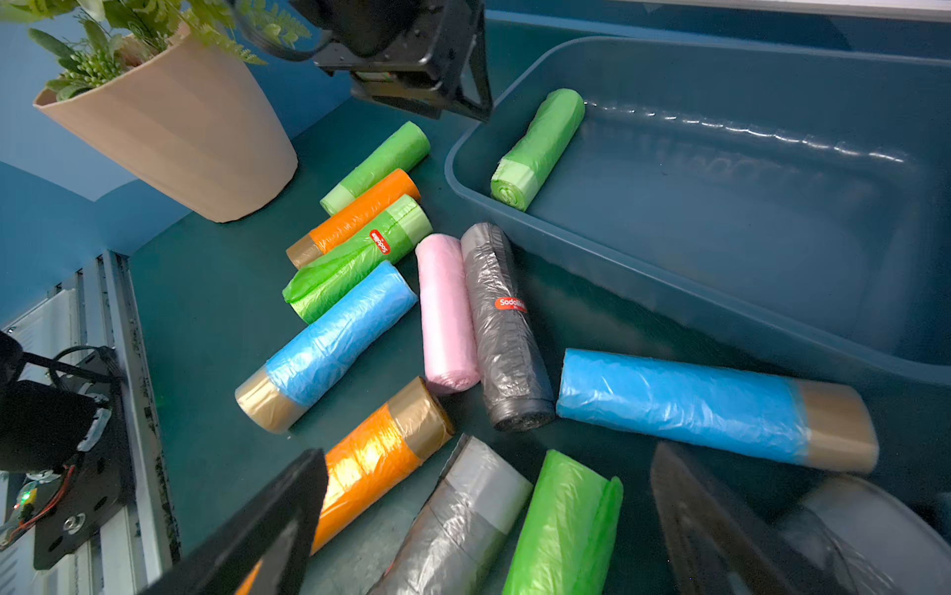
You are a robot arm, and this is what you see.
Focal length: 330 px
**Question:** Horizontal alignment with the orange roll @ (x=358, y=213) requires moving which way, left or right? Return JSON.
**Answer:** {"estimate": "left"}

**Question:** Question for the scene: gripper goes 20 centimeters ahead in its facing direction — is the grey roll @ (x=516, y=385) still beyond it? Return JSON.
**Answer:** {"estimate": false}

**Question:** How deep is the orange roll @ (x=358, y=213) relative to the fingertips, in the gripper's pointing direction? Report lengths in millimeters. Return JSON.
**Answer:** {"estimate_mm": 294}

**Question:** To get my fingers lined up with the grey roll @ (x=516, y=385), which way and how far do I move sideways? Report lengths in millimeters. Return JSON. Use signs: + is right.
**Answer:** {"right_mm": 22}

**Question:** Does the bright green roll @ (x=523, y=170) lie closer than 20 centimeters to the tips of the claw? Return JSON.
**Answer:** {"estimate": false}

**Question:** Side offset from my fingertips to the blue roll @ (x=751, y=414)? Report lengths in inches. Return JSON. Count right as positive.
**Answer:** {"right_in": 5.6}

